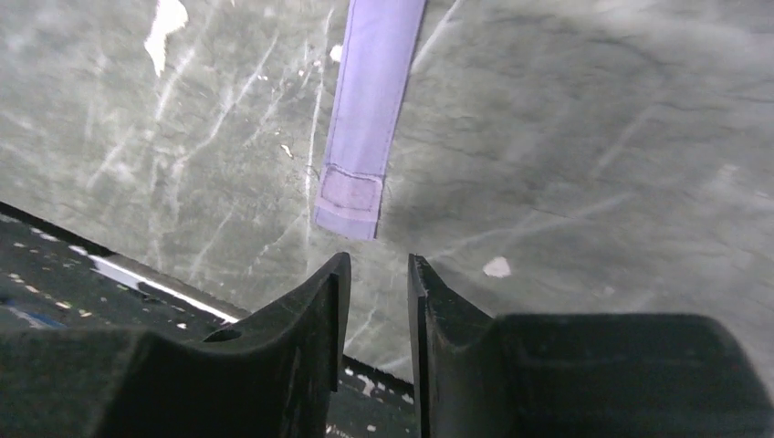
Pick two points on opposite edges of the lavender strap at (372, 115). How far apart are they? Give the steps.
Actual size: about 2.7 cm
Edge pixels: (333, 107), (396, 120)
Apparent size = sqrt((396 - 333)^2 + (120 - 107)^2) = 64 px
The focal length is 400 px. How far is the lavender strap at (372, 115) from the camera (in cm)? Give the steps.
Distance = focal length * actual size / apparent size = 400 * 2.7 / 64 = 16.9 cm
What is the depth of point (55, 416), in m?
0.03
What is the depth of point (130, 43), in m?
0.18
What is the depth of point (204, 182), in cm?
18.9
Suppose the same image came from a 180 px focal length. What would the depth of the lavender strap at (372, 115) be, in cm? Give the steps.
Distance = focal length * actual size / apparent size = 180 * 2.7 / 64 = 7.6 cm
